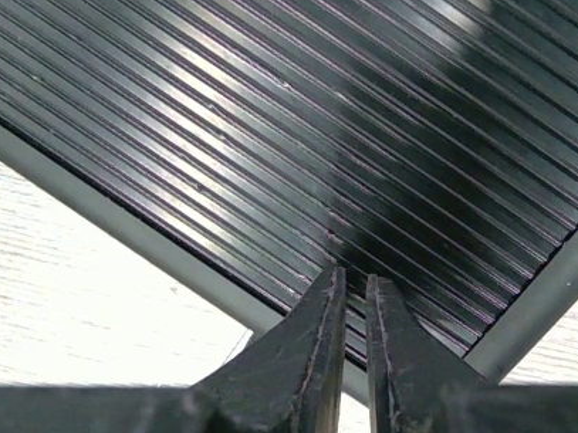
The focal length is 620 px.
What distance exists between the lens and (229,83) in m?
0.16

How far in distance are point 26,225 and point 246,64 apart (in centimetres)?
14.8

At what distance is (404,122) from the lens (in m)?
0.15

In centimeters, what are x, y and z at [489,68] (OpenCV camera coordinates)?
(4.7, -3.4, 13.9)

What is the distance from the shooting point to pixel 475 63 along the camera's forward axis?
0.14 metres

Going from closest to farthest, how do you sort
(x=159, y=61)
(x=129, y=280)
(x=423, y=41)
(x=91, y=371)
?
(x=423, y=41) < (x=159, y=61) < (x=129, y=280) < (x=91, y=371)

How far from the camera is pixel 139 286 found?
0.26 meters

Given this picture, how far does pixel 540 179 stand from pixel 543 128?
12 millimetres

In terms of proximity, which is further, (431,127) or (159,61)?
(159,61)

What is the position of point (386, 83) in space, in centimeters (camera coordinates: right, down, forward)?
(2.4, -3.3, 14.8)

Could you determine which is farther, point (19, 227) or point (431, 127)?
point (19, 227)

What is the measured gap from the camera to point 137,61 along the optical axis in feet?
0.56

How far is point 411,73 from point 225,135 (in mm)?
51

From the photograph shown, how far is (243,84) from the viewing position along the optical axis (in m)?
0.16

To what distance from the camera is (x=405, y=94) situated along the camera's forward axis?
147mm

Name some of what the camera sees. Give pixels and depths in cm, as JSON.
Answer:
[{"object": "ribbed lid", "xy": [355, 47], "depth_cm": 14.9}]

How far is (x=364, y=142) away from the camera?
0.15m

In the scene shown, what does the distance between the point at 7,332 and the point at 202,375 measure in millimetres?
94
